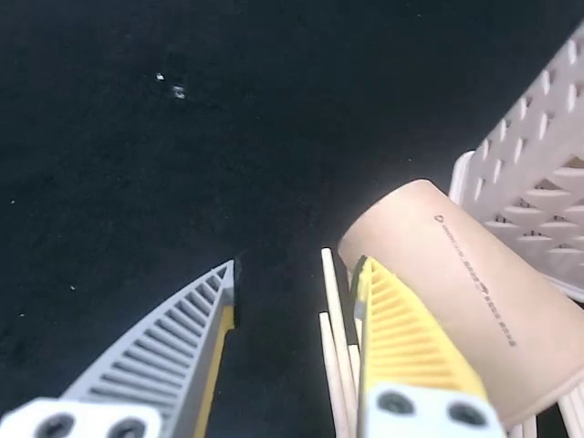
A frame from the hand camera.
Query: Tell me the distance from the camera to the basket located at (538, 174).
Result: 0.159 m
Query: What's the depth of point (99, 394) in this frame?
Result: 0.080 m
Query: State how much farther from the camera point (148, 171) is than point (51, 383).
Result: 0.051 m
Query: How much distance separates the camera from point (115, 94)?
Result: 0.241 m
Query: closer one? point (113, 134) / point (463, 331)
Result: Point (463, 331)
